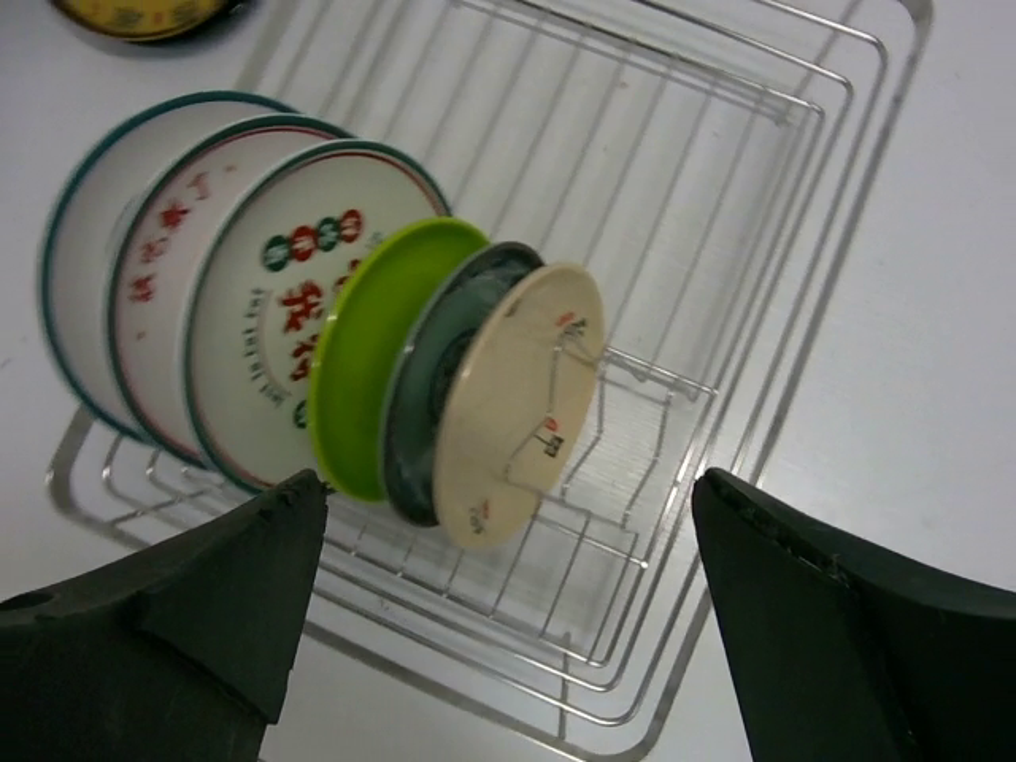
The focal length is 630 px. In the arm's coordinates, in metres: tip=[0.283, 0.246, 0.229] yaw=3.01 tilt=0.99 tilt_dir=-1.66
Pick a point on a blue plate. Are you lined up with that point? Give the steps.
Blue plate: at (473, 289)
Where the gripper would land, going straight down: (520, 484)
Error right in the image ≈ -0.018 m
Error up in the image ≈ 0.085 m
Image right, in the arm's axes = (cos(yaw), sin(yaw)) = (cos(3.01), sin(3.01)) = (-0.991, 0.131)
Image up, in the arm's axes = (-sin(yaw), cos(yaw)) = (-0.131, -0.991)
Move = error right × image right + error up × image up = -0.018 × (-0.991, 0.131) + 0.085 × (-0.131, -0.991) = (0.007, -0.087) m
New position = tip + move = (0.283, 0.246) + (0.007, -0.087) = (0.290, 0.159) m
Distance to move = √(0.007² + (-0.087)²) = 0.087 m
Lined up (within 0.02 m)? 0.087 ≥ 0.02, so no
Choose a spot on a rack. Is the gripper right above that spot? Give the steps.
Rack: at (686, 150)
Where the gripper would land, going straight down: (520, 484)
Error right in the image ≈ 0.108 m
Error up in the image ≈ 0.213 m
Image right, in the arm's axes = (cos(yaw), sin(yaw)) = (cos(3.01), sin(3.01)) = (-0.991, 0.131)
Image up, in the arm's axes = (-sin(yaw), cos(yaw)) = (-0.131, -0.991)
Move = error right × image right + error up × image up = 0.108 × (-0.991, 0.131) + 0.213 × (-0.131, -0.991) = (-0.135, -0.197) m
New position = tip + move = (0.283, 0.246) + (-0.135, -0.197) = (0.148, 0.049) m
Distance to move = √((-0.135)² + (-0.197)²) = 0.239 m
Lined up (within 0.02 m)? 0.239 ≥ 0.02, so no
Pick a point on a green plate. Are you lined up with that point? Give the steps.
Green plate: at (375, 310)
Where the gripper would land, going straight down: (520, 484)
Error right in the image ≈ -0.059 m
Error up in the image ≈ 0.075 m
Image right, in the arm's axes = (cos(yaw), sin(yaw)) = (cos(3.01), sin(3.01)) = (-0.991, 0.131)
Image up, in the arm's axes = (-sin(yaw), cos(yaw)) = (-0.131, -0.991)
Move = error right × image right + error up × image up = -0.059 × (-0.991, 0.131) + 0.075 × (-0.131, -0.991) = (0.049, -0.082) m
New position = tip + move = (0.283, 0.246) + (0.049, -0.082) = (0.332, 0.164) m
Distance to move = √(0.049² + (-0.082)²) = 0.096 m
Lined up (within 0.02 m)? 0.096 ≥ 0.02, so no
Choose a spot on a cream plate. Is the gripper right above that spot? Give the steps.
Cream plate: at (524, 388)
Where the gripper would land, going straight down: (520, 484)
Error right in the image ≈ 0.003 m
Error up in the image ≈ 0.045 m
Image right, in the arm's axes = (cos(yaw), sin(yaw)) = (cos(3.01), sin(3.01)) = (-0.991, 0.131)
Image up, in the arm's axes = (-sin(yaw), cos(yaw)) = (-0.131, -0.991)
Move = error right × image right + error up × image up = 0.003 × (-0.991, 0.131) + 0.045 × (-0.131, -0.991) = (-0.009, -0.044) m
New position = tip + move = (0.283, 0.246) + (-0.009, -0.044) = (0.274, 0.202) m
Distance to move = √((-0.009)² + (-0.044)²) = 0.045 m
Lined up (within 0.02 m)? 0.045 ≥ 0.02, so no
